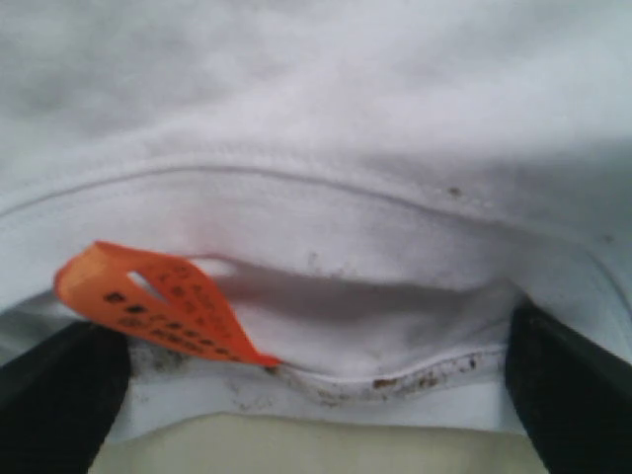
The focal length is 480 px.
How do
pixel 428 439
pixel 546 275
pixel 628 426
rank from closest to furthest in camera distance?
pixel 628 426, pixel 546 275, pixel 428 439

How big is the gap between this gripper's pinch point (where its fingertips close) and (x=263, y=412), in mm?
25

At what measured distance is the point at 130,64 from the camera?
0.284ft

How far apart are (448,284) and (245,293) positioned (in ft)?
0.142

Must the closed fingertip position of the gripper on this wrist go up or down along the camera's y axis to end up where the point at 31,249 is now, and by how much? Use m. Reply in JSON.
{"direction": "up", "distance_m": 0.025}

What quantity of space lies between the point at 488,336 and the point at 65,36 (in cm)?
10.7

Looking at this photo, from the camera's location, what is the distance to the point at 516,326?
0.377 feet

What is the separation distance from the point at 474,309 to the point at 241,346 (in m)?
0.052

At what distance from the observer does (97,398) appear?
0.104 m

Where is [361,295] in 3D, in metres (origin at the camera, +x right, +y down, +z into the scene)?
(0.010, 0.017, 0.103)

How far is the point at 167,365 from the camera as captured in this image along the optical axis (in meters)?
0.120

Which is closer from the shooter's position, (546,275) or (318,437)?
(546,275)

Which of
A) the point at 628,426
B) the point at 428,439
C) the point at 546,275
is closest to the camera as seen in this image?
the point at 628,426

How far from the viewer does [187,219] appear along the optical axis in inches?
3.81

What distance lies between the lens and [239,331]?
0.104m

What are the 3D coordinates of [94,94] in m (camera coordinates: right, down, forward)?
(-0.040, -0.022, 0.089)

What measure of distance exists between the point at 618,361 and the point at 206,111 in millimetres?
89

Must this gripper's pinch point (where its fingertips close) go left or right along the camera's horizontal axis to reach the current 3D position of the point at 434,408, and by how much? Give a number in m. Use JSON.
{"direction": "right", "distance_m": 0.028}

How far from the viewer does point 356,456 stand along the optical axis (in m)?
0.135

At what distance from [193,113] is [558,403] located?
9.1 cm

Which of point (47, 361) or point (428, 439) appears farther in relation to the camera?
point (428, 439)

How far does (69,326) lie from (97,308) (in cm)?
2.8

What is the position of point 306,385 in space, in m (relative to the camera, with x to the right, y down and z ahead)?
(-0.002, 0.039, 0.112)

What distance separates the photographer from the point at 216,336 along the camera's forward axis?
0.098 m

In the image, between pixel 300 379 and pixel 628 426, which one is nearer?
pixel 628 426

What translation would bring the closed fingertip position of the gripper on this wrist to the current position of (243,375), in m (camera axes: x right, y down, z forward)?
(-0.019, 0.008, 0.002)

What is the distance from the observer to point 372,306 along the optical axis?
106 millimetres
